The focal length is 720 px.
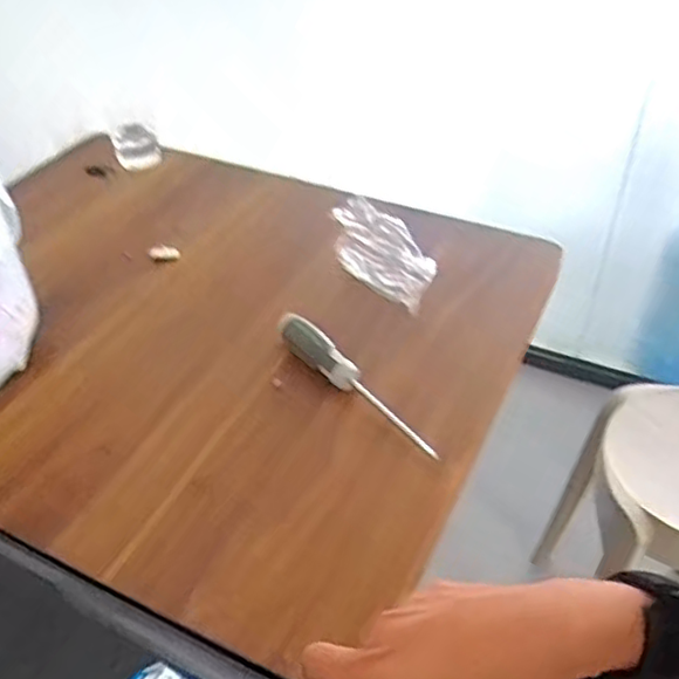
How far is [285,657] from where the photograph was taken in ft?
1.371

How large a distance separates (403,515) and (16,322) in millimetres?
334

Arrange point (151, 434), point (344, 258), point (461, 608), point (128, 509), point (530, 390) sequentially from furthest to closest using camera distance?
1. point (530, 390)
2. point (344, 258)
3. point (151, 434)
4. point (128, 509)
5. point (461, 608)

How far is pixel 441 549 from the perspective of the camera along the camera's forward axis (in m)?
1.224

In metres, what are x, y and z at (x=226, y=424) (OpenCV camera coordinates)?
(-0.088, 0.067, 0.569)

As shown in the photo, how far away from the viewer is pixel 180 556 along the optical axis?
1.603 ft

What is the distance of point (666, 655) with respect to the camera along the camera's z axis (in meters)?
0.310

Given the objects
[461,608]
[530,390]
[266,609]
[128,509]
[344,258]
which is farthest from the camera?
[530,390]

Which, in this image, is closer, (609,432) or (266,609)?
(266,609)

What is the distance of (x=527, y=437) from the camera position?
1.305m

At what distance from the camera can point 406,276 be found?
68.0 cm

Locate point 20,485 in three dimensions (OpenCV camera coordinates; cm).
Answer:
(-22.9, 10.5, 52.7)

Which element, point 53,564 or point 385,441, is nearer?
point 53,564

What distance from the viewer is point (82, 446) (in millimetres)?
562

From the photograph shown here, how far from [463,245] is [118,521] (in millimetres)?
433

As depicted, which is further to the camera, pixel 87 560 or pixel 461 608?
pixel 87 560

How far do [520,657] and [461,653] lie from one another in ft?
0.083

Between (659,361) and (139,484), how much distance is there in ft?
4.209

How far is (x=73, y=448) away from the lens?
1.839ft

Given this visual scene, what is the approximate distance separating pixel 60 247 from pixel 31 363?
0.625ft

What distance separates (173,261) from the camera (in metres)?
0.739

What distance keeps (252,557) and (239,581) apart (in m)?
0.018

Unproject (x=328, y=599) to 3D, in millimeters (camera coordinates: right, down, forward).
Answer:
(-7, 162, 443)
